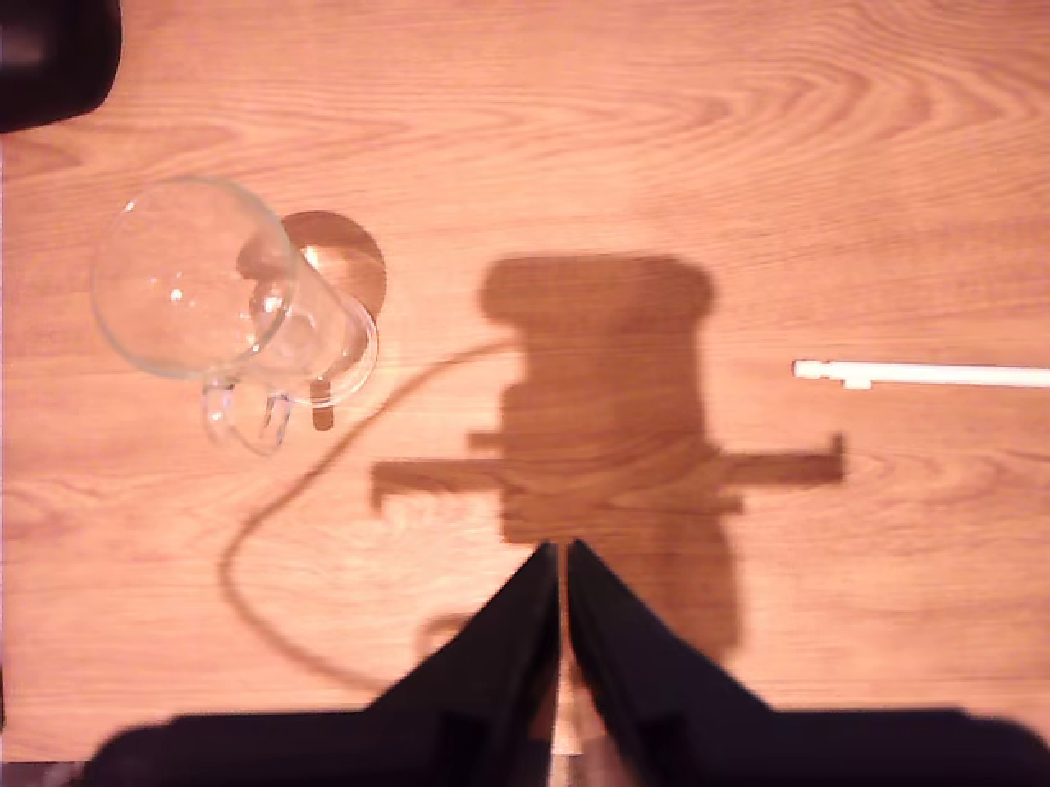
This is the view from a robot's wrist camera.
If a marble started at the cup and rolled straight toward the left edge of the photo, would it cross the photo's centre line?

no

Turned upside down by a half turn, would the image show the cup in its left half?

no

